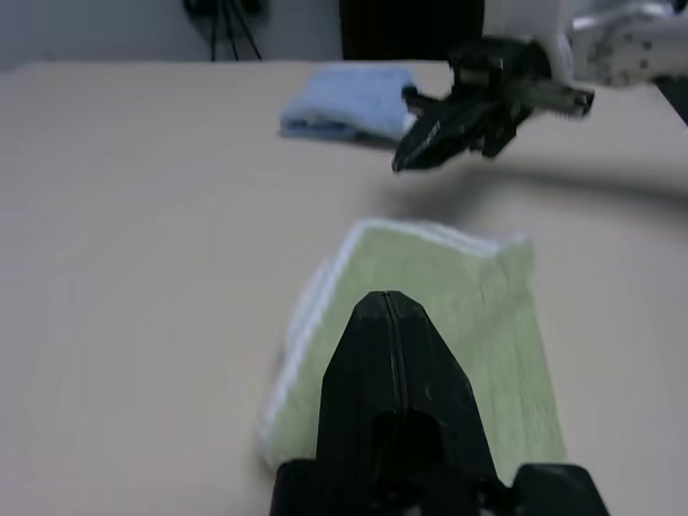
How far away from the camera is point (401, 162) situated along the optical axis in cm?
28.8

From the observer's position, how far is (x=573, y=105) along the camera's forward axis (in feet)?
0.955

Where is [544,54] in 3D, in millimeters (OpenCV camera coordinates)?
(151, -157, 314)

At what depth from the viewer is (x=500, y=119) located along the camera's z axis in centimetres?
31.1

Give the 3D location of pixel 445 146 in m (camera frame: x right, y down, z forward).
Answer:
(0.070, -0.080, 0.290)

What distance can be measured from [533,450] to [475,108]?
221mm

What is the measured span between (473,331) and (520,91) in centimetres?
17.6

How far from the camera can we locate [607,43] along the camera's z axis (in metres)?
0.307

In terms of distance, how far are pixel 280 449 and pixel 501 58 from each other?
0.945 feet

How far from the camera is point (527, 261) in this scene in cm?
32.1

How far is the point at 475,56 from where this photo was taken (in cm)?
30.3

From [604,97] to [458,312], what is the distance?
1.505 feet

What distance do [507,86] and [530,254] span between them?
127 millimetres

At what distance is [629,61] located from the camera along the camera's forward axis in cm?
30.8

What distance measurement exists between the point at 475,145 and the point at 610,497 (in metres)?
0.233

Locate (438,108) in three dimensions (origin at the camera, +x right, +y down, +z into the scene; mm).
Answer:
(69, -113, 306)

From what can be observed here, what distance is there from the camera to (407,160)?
0.286 meters

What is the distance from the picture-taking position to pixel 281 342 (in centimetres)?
28.1
